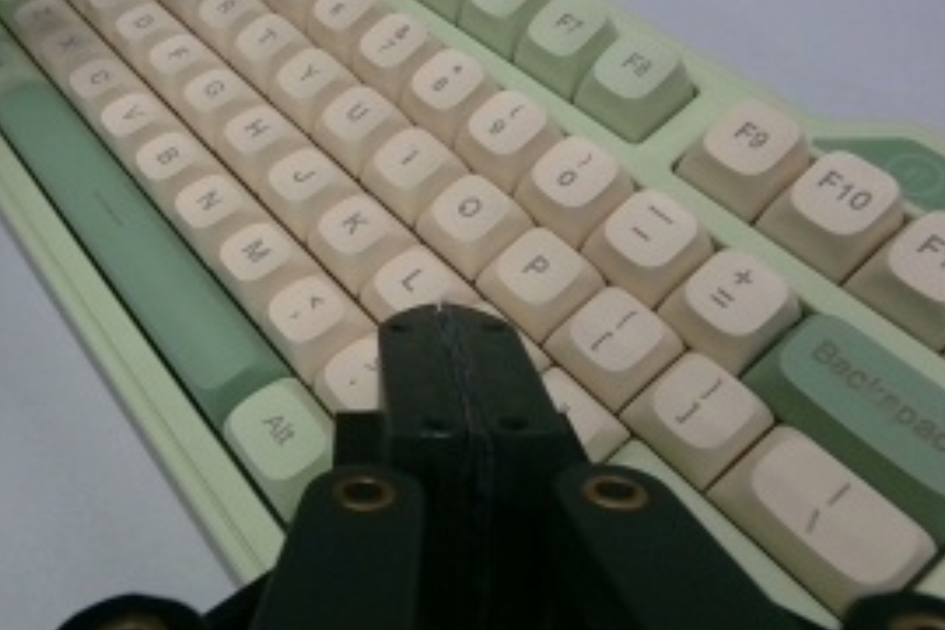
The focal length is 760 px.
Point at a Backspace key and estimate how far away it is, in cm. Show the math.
Location: (883, 414)
Edges: (852, 464), (922, 377)
Size in the image = sqrt((922 - 852)**2 + (464 - 377)**2) = 112 px
True size ~ 1.8 cm
Distance from the camera = focal length * true size / size in the image = 760 * 1.8 / 112 = 12.2 cm
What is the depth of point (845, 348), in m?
0.122
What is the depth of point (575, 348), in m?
0.135
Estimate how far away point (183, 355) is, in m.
0.151
